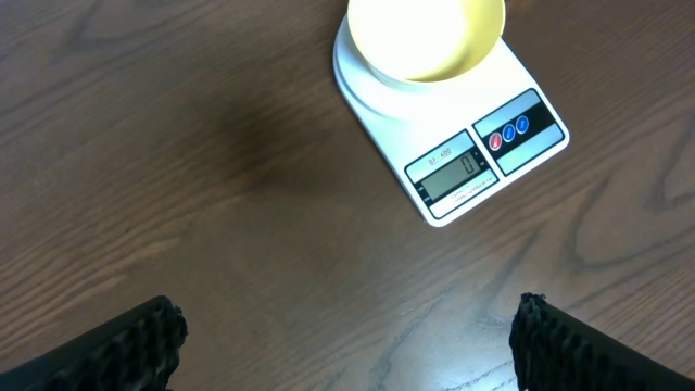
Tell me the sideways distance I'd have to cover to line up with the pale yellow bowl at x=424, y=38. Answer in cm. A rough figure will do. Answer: That's 6 cm right.
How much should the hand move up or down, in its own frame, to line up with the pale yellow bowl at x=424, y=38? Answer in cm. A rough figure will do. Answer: It's 6 cm up in the gripper's frame.
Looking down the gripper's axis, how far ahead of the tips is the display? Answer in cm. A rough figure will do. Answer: About 22 cm.
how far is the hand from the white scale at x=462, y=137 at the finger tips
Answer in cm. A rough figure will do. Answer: Roughly 25 cm.
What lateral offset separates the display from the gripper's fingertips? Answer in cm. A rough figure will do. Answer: Best guess: 10 cm right.
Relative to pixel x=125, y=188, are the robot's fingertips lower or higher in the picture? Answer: The robot's fingertips are lower in the picture.
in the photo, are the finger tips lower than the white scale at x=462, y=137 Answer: Yes.
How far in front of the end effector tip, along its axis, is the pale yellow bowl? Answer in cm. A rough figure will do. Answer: I'd say 26 cm.
